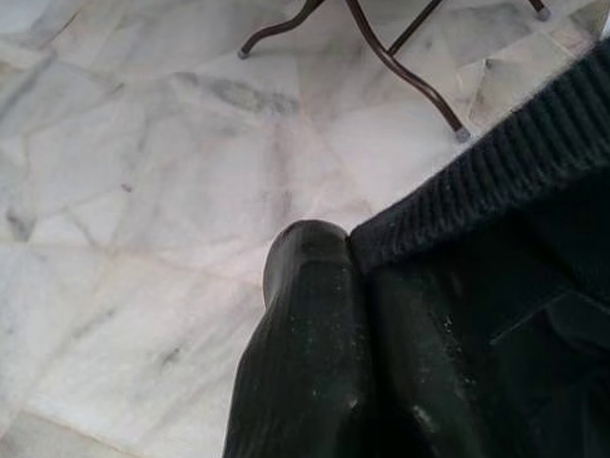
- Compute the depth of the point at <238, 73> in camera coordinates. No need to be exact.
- 119 centimeters or so.
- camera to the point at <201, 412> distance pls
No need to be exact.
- Around 78 centimeters.
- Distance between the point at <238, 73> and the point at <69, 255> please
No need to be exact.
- Looks like 56 centimeters.
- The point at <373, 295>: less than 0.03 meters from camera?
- No
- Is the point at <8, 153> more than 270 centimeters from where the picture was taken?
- No
